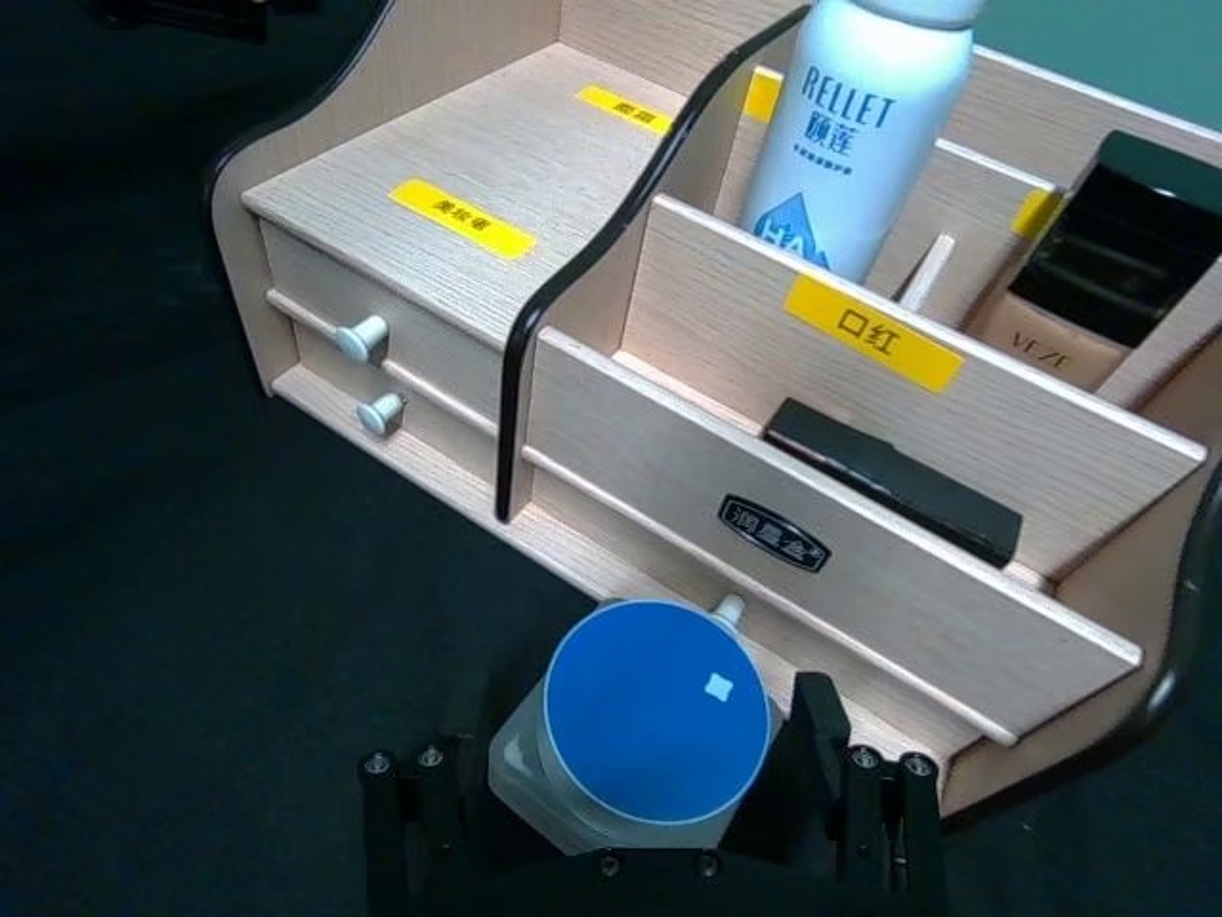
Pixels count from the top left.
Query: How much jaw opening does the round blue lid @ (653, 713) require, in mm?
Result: That'd be about 52 mm.
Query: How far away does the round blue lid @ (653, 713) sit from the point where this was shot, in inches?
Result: 6.8 in or so.
